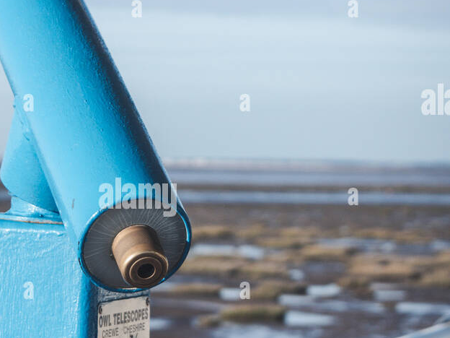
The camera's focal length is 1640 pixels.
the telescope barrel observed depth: 1.6 metres.
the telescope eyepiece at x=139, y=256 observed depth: 1.5 metres.
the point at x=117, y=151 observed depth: 1.6 metres.
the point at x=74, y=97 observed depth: 1.6 metres.
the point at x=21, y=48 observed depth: 1.6 metres.
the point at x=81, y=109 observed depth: 1.6 metres.
